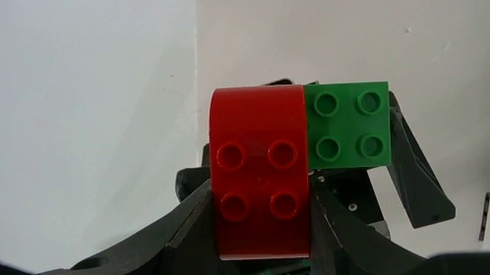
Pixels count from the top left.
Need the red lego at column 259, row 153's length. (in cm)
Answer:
5.8
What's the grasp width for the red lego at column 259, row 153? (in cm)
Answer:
3.1
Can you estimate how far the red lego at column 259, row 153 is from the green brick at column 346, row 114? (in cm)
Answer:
3.7
